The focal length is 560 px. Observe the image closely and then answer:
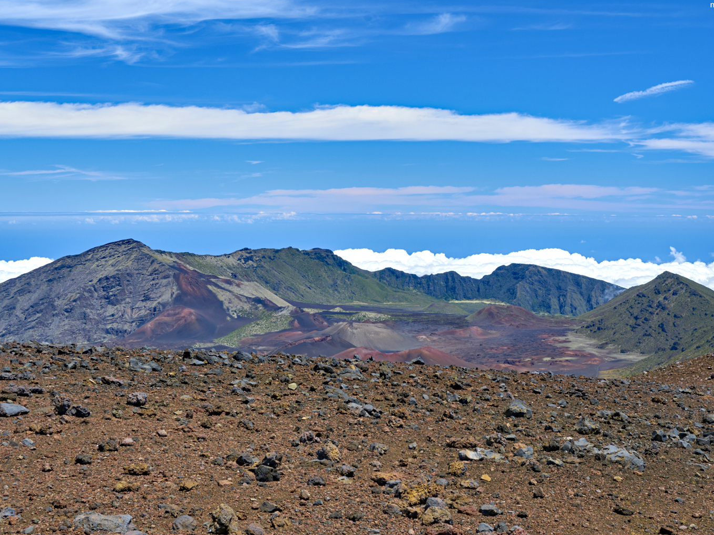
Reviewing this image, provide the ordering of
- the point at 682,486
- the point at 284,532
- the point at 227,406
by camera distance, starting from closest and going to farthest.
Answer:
1. the point at 284,532
2. the point at 682,486
3. the point at 227,406

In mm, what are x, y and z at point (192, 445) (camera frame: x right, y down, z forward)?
(-3406, 3694, 11718)

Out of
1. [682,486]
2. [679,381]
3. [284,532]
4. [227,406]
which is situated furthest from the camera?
[679,381]

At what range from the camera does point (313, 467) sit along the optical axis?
11304mm

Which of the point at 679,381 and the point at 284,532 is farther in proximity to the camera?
the point at 679,381

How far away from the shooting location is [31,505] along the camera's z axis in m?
8.96

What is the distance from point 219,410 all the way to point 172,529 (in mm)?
5043

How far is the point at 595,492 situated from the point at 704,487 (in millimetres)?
2670

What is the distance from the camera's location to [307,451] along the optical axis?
12.0 meters

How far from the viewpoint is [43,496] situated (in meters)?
9.23

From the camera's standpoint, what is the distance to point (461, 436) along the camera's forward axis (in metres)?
13.8

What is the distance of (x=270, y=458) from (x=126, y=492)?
260 centimetres

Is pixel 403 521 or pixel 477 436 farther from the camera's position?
pixel 477 436

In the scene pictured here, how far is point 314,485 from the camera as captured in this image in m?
10.6

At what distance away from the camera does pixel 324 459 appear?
1169 centimetres

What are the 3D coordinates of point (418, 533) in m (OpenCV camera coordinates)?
(1.03, 4.44, 9.39)

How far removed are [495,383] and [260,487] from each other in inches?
426

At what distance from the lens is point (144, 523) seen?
28.8ft

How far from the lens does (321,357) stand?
22.3m

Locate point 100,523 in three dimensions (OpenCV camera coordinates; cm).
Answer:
(-385, 386, 852)

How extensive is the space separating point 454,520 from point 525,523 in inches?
51.3

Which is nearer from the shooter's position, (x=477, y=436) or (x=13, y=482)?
(x=13, y=482)

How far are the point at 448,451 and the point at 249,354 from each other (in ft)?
32.2
